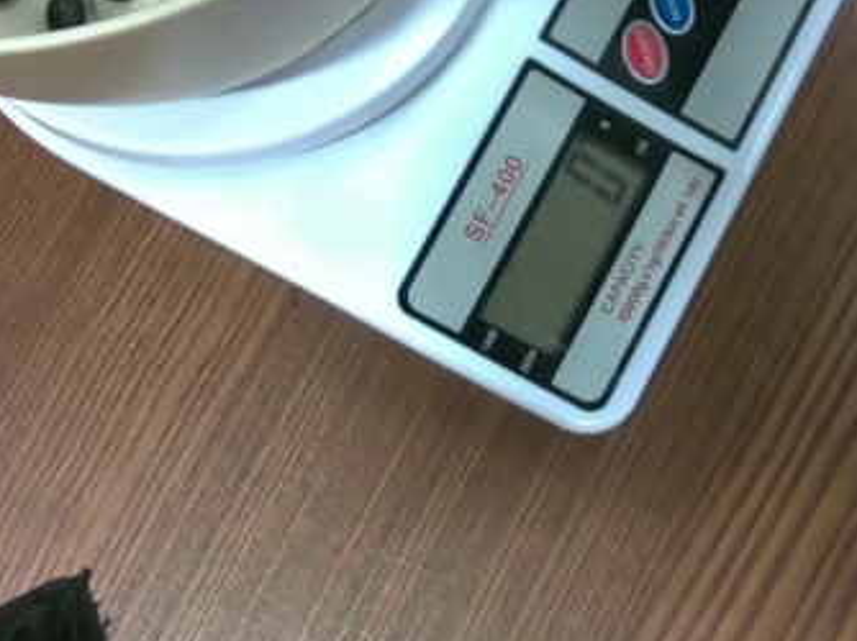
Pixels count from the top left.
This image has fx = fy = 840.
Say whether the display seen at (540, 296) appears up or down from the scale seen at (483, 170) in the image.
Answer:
down
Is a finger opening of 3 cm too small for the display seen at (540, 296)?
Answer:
no
